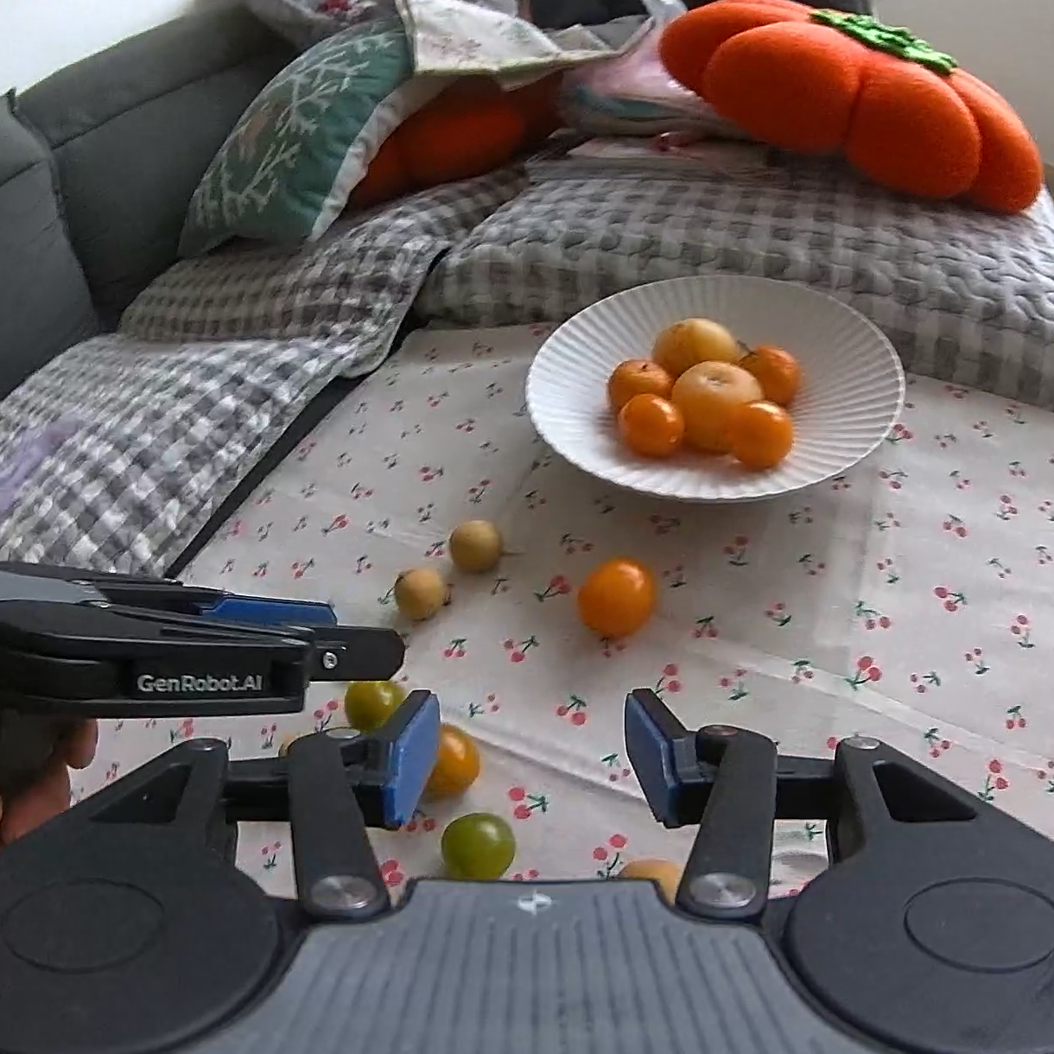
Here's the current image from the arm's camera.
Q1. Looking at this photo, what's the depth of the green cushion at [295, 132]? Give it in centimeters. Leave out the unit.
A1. 48.8

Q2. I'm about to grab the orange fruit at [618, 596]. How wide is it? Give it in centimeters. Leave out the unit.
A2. 3.7

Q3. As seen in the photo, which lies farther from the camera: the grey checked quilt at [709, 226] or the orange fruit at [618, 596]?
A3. grey checked quilt

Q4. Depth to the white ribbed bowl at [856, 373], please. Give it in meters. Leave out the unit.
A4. 0.318

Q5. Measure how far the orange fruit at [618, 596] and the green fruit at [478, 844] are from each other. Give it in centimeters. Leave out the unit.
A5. 11.9

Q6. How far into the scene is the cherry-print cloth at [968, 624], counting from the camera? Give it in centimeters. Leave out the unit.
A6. 24.7

